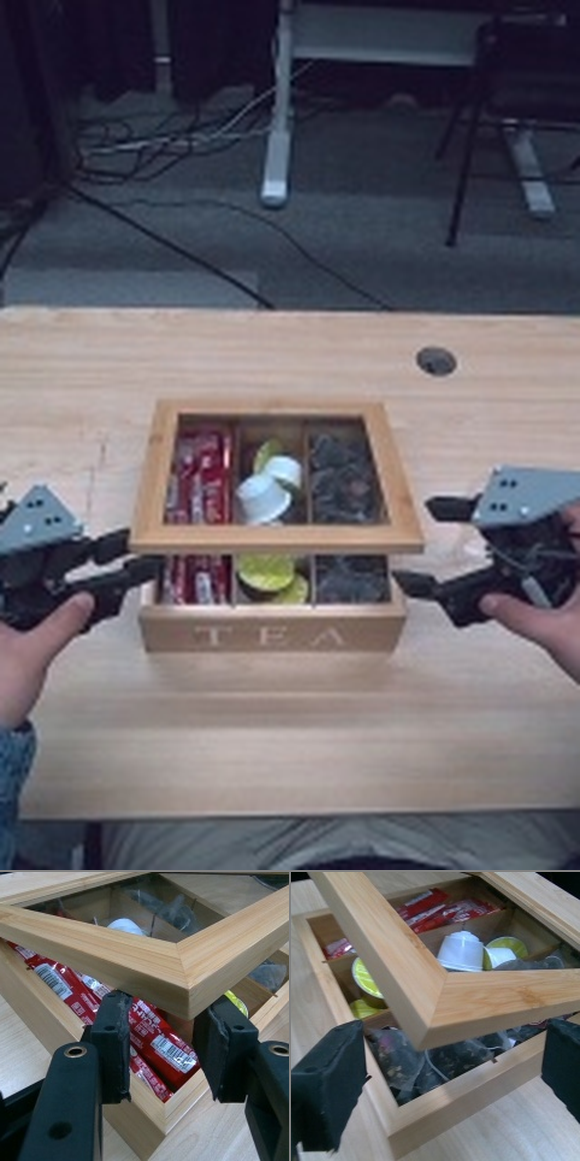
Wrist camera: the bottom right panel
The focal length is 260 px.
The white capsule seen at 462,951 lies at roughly 241 mm from the camera.
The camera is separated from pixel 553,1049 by 90 mm.
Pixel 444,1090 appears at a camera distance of 154 mm.
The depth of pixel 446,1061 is 178 mm.
